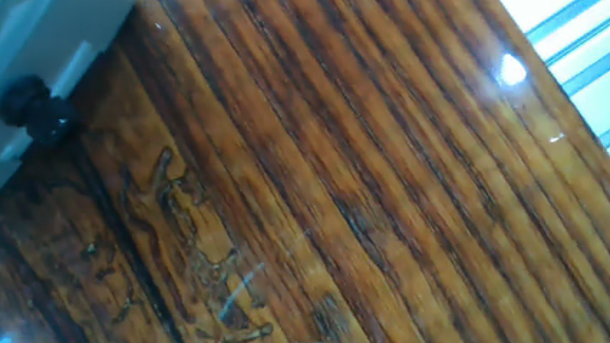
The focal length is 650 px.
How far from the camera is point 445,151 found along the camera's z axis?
414 millimetres

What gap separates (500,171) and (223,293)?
0.192 m

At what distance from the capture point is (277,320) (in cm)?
40.5

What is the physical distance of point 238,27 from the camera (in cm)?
42.6

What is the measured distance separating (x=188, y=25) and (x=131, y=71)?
1.88 inches

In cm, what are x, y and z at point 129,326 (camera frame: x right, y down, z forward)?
(-10.9, 9.7, 40.7)

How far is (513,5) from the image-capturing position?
1.392 feet

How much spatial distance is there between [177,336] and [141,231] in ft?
0.227

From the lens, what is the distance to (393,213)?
411mm

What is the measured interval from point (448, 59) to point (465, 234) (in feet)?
0.374

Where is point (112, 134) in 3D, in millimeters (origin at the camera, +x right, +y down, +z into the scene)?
(-124, -24, 421)

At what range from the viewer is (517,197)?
410mm

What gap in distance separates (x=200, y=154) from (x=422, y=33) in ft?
0.540

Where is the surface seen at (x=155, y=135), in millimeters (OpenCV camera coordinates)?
(-96, -23, 420)

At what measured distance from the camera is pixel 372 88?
420 mm

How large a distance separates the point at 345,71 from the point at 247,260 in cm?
13.7

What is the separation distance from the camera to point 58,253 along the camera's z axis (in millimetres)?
413

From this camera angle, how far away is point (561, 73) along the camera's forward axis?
0.419 meters
